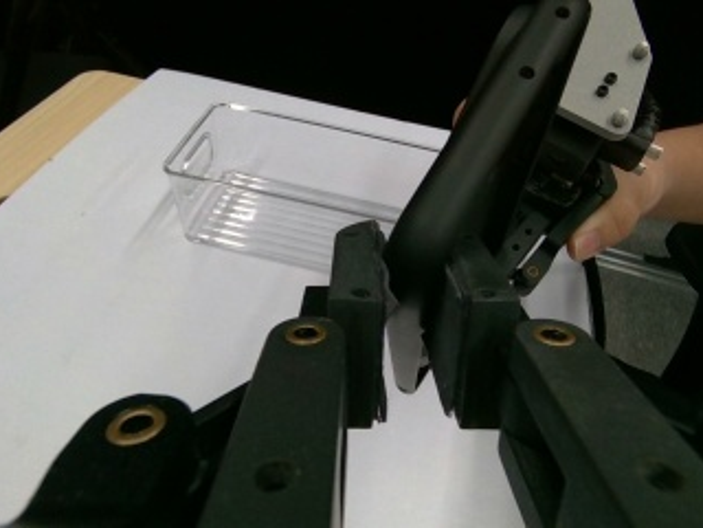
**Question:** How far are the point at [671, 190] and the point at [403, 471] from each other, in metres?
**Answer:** 0.252

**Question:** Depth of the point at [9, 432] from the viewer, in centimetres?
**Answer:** 29.4

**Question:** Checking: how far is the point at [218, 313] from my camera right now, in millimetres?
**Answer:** 359

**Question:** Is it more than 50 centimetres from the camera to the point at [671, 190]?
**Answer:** no

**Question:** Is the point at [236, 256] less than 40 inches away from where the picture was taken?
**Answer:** yes

